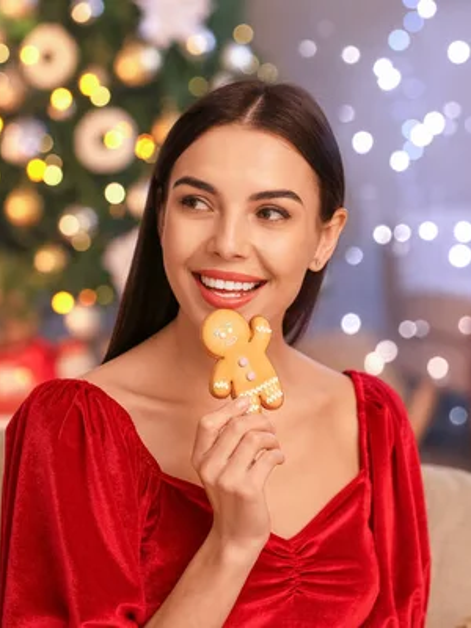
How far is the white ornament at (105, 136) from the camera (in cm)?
411.7
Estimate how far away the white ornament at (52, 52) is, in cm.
413.3
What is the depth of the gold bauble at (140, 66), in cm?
415.2
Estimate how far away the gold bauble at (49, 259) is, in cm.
430.1
